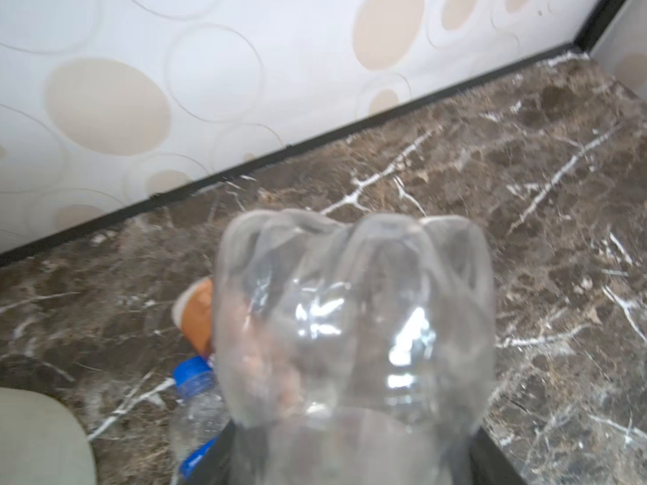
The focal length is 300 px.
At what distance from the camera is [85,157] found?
0.36 m

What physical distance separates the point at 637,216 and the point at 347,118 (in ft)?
1.35

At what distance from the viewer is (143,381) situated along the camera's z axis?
0.31m

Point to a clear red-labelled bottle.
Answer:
(353, 324)

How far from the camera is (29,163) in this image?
34.3 cm

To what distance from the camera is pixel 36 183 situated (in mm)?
362

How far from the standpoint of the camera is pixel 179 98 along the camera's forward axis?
351mm

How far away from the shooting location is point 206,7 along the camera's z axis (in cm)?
29.6

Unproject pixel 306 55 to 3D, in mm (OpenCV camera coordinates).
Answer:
(-18, -214, 368)

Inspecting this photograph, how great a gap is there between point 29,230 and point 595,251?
690 millimetres

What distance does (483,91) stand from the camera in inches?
17.73

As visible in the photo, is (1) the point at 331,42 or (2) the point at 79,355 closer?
(2) the point at 79,355

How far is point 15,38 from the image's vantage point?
0.27 meters

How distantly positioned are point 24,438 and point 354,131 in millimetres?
436

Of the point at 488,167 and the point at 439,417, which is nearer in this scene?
the point at 439,417

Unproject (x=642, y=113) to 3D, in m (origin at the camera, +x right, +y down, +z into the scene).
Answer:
(0.492, -0.186, 0.409)

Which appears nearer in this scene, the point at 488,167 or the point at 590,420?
the point at 590,420

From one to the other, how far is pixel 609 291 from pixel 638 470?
0.16 meters
